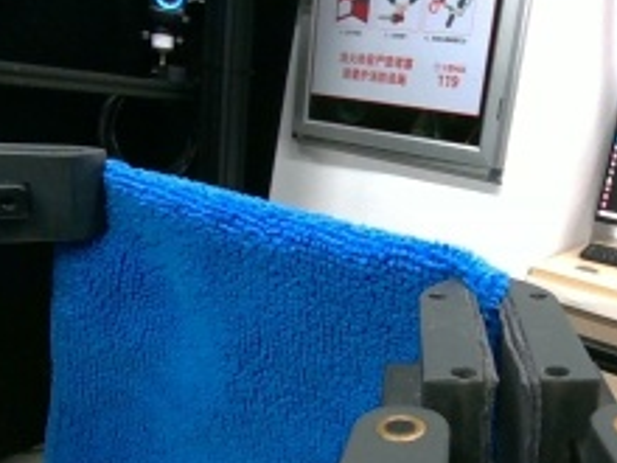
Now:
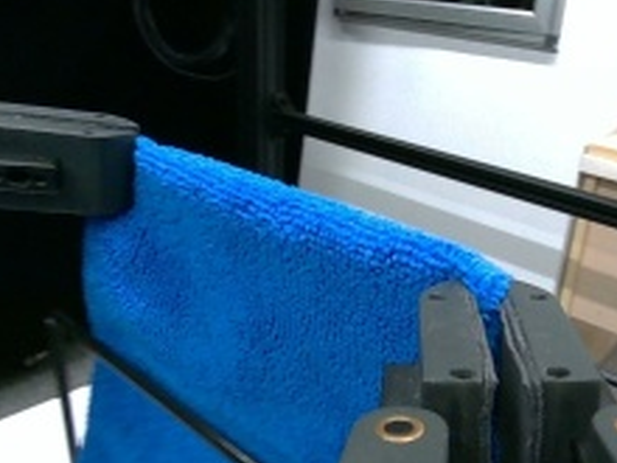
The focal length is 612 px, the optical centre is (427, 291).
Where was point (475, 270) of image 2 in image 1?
on the gripper
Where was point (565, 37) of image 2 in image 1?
[507, 171]
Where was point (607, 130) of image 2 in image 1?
[548, 252]
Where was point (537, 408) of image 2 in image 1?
on the gripper
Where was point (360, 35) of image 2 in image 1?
[316, 156]
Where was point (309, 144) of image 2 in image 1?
hidden
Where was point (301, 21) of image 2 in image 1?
[261, 145]
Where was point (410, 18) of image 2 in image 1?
[365, 145]
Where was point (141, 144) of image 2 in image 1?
moved
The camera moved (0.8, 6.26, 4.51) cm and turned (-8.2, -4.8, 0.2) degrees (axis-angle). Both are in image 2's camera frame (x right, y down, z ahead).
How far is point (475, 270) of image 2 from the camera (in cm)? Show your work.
Same point in image 1: it moves with the camera, so can't triangulate
Depth ≈ 10.7 cm
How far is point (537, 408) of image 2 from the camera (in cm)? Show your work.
Same point in image 1: it moves with the camera, so can't triangulate
Depth ≈ 7.5 cm
